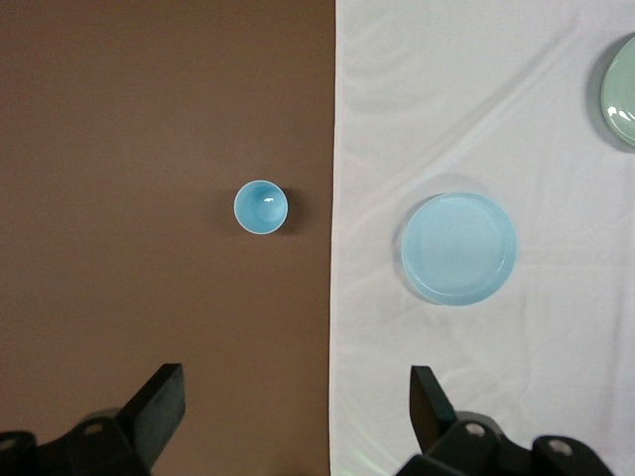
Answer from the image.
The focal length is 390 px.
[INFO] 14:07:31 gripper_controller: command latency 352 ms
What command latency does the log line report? 352 ms
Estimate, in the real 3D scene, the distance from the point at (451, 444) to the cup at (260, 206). 55.4 cm
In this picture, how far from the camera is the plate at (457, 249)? 62.5 cm
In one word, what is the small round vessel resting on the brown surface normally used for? Drinking
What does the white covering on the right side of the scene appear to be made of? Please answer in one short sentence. It appears to be made of fabric.
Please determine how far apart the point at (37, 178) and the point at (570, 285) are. 89.7 cm
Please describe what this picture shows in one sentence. A small blue cup rests on a brown surface beside a white cloth holding a blue plate and part of a green dish, with black gripper parts visible at the bottom edge.
